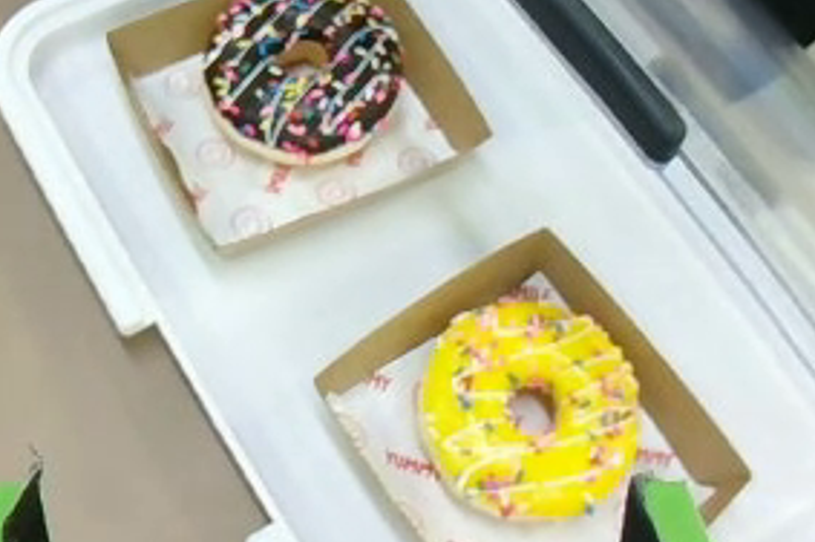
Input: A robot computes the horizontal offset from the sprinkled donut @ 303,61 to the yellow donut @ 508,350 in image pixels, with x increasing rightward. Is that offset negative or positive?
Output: positive
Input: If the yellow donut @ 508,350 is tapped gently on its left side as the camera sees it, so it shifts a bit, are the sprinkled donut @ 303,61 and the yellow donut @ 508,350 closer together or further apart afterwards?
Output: further apart
